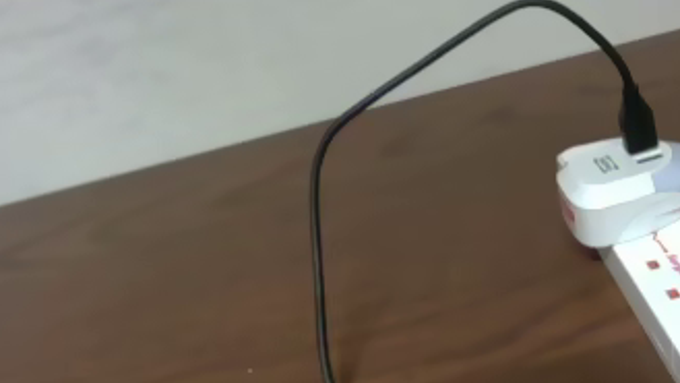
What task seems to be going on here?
It looks like a cable is being plugged into or unplugged from a white adapter, though no hand or gripper is in view.
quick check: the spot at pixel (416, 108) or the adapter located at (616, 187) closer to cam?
adapter located at (616, 187)
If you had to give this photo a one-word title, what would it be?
Plugged
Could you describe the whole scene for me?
A black cable curves across a dark brown wood-grain surface, with a pale area behind it. Its plug sits in a white adapter on the right, which is attached to what looks like a white power strip with small reddish squares.
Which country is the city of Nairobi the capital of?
Nairobi is the capital of Kenya.
